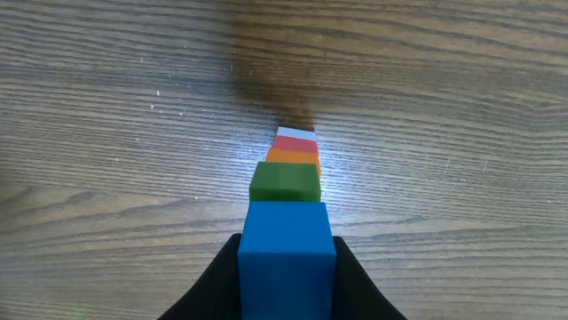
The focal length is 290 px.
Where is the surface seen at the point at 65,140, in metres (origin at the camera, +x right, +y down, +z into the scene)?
(-0.161, -0.016, 0.213)

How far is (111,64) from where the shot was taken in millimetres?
193

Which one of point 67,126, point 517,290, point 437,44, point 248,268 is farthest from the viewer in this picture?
point 517,290

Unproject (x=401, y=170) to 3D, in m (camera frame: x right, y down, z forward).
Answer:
(0.086, 0.005, 0.209)

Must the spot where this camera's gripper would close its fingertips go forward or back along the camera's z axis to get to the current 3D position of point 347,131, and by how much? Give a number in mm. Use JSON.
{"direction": "forward", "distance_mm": 101}

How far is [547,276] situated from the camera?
0.235 metres

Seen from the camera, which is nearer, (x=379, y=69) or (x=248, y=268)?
(x=248, y=268)

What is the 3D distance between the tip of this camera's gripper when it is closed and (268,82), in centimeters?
12.6

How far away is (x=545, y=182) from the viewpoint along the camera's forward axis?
8.16 inches

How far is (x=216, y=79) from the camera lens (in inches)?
7.61

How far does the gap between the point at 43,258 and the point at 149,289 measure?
95 millimetres

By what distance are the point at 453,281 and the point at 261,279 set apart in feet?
0.769

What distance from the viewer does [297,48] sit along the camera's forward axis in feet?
0.605

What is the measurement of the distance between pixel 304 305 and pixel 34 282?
31.3cm

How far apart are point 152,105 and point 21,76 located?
0.091m

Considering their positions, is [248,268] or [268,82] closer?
[248,268]

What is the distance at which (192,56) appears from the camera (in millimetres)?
189

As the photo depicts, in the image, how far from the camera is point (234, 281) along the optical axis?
7.4cm

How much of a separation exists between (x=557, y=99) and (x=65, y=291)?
41.6cm

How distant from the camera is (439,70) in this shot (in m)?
0.185

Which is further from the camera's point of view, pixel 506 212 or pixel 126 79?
pixel 506 212

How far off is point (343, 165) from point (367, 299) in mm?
151

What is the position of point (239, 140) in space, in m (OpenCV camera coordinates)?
(-0.031, -0.016, 0.207)

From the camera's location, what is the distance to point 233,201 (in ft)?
0.734

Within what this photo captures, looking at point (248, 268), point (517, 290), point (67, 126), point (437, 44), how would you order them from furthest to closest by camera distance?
1. point (517, 290)
2. point (67, 126)
3. point (437, 44)
4. point (248, 268)

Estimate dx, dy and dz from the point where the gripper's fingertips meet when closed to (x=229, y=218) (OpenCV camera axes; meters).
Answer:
(-0.042, 0.013, 0.129)

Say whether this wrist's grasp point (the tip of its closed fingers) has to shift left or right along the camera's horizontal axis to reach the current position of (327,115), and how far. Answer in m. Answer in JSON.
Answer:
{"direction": "right", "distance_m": 0.030}
